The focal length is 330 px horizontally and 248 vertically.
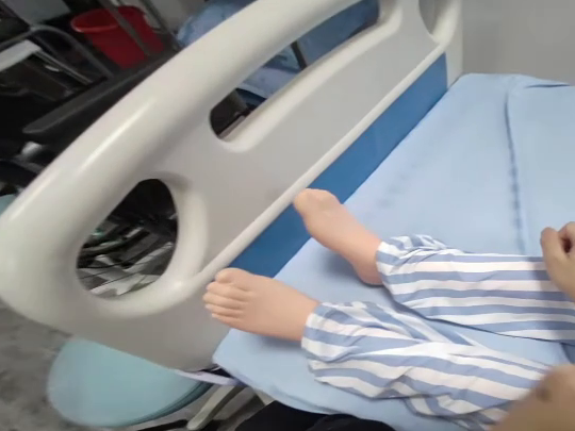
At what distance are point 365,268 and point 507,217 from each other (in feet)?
0.815

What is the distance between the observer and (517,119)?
58.4cm

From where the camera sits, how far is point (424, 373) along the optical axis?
263mm

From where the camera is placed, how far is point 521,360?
0.822ft

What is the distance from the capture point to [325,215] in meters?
0.376

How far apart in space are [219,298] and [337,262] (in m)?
0.207

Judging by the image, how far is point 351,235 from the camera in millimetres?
388

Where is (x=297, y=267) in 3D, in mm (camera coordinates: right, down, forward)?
(10, 96, 508)

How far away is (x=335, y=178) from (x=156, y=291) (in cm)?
30.6

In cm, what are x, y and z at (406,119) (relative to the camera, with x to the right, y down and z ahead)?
(21.7, -23.9, 66.1)

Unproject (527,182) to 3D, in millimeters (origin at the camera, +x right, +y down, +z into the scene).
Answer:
(363, -86, 469)

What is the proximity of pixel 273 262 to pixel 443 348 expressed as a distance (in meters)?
0.288

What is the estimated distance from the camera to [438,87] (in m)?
0.721

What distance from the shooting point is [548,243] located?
0.274 m

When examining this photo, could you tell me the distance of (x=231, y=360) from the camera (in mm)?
440

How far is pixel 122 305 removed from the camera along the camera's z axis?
0.389 meters

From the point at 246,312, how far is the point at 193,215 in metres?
0.145
